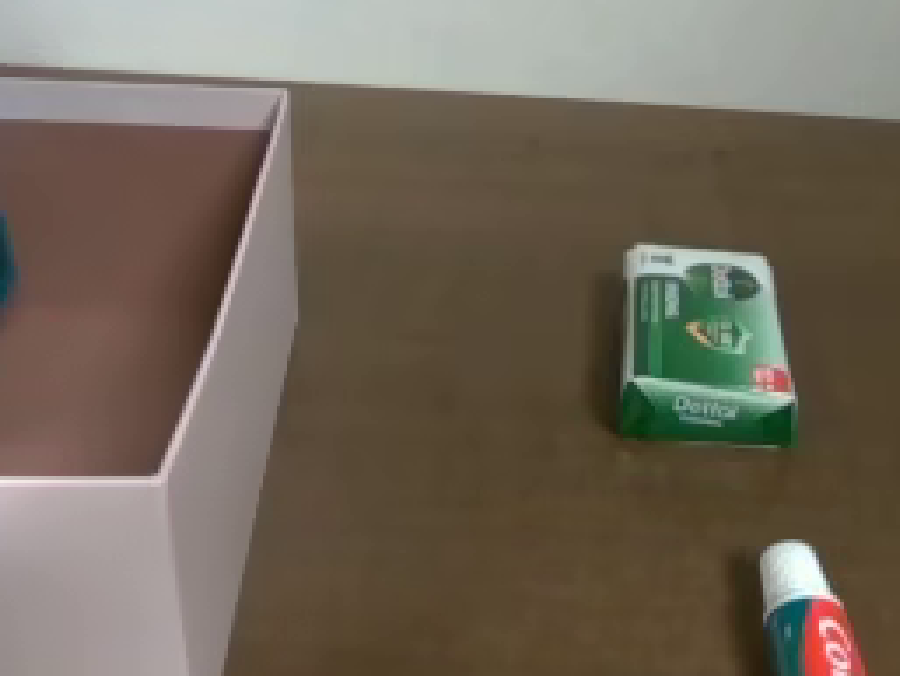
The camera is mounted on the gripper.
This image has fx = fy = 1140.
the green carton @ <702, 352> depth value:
379 millimetres.
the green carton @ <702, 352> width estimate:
53 millimetres.
